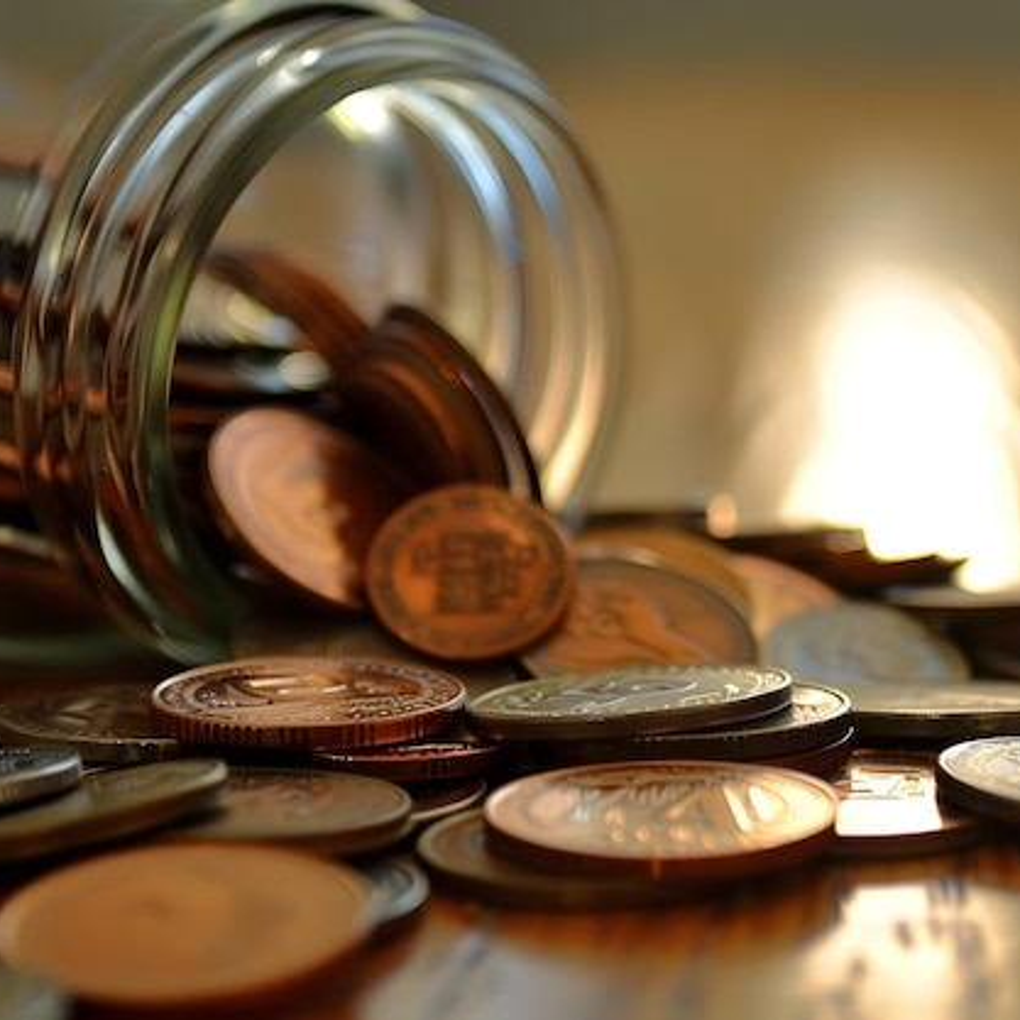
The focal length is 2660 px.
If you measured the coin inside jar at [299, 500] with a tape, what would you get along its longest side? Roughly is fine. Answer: Around 2 centimetres.
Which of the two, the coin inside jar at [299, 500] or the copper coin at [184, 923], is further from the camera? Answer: The coin inside jar.
